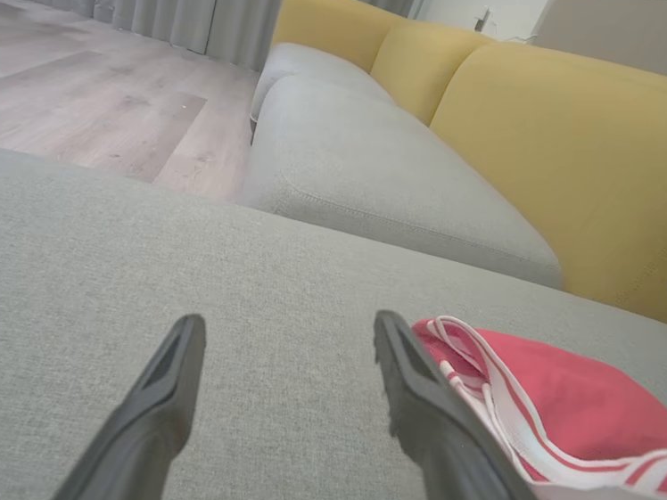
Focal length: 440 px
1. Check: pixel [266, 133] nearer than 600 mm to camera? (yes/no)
no
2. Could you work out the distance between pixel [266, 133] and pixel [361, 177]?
37.6 cm
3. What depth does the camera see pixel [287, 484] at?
19.9 cm
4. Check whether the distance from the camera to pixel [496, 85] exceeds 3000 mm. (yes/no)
no
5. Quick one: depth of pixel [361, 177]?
74.3 cm
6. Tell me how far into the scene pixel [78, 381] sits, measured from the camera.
20.3 cm
